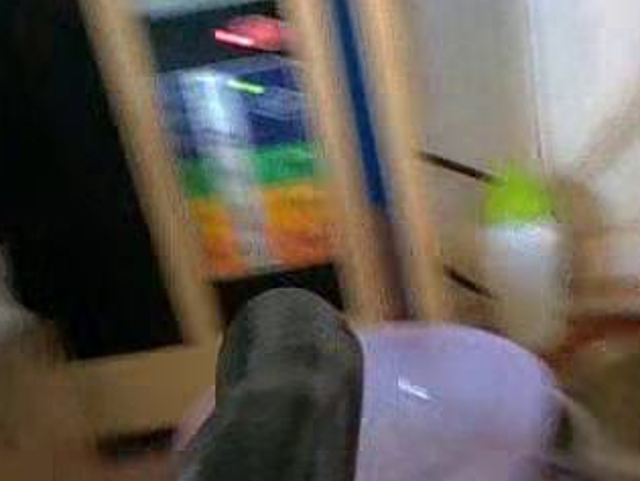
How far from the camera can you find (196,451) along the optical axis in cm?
7.0

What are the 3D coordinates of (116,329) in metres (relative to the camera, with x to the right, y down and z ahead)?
(-0.103, 0.047, 0.439)

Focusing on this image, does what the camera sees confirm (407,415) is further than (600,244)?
No

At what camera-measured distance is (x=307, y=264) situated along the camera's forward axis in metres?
0.43

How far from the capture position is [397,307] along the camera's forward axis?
431mm

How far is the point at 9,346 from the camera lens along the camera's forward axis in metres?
0.34

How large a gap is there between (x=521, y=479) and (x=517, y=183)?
9.29 inches

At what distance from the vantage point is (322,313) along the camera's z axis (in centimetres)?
10.0

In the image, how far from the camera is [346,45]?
404mm

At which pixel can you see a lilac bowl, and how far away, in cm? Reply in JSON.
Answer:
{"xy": [425, 445], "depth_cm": 34.0}

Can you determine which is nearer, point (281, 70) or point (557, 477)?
point (557, 477)

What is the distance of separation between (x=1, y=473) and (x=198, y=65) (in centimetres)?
20.0

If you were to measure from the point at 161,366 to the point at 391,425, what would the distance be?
14.2 cm

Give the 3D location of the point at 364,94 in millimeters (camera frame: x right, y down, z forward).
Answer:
(23, -71, 409)

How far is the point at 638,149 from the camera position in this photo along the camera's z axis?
0.57m

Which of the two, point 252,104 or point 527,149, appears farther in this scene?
point 527,149

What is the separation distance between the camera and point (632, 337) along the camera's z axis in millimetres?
505

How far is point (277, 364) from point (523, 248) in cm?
41.1
